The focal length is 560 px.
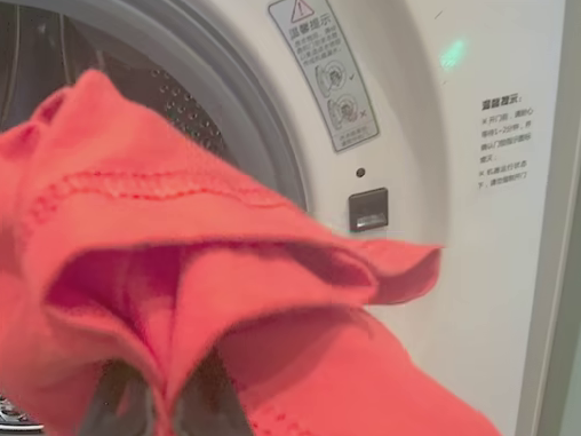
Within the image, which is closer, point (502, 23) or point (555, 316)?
point (502, 23)

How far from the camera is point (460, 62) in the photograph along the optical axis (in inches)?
11.10

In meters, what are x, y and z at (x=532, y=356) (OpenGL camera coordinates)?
(0.150, -0.089, -0.377)

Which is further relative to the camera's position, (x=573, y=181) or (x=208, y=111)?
(x=573, y=181)

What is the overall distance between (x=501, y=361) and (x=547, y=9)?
199 millimetres

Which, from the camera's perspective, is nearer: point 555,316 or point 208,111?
point 208,111

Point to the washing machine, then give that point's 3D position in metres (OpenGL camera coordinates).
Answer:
[460, 261], at (0.090, -0.025, -0.325)

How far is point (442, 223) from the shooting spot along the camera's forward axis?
0.316 m

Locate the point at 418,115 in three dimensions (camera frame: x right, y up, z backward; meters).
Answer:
(0.060, 0.049, -0.294)

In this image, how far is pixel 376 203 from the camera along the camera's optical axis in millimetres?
315

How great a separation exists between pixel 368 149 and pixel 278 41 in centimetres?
7.3

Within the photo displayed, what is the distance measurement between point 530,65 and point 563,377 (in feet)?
0.730

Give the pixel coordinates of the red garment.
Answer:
[162,261]

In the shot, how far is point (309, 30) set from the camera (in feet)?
0.888

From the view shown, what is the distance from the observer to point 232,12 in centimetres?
25.7

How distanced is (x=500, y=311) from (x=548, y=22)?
156mm

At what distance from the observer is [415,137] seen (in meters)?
0.301

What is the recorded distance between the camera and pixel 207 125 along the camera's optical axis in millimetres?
280

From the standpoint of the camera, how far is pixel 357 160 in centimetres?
30.4
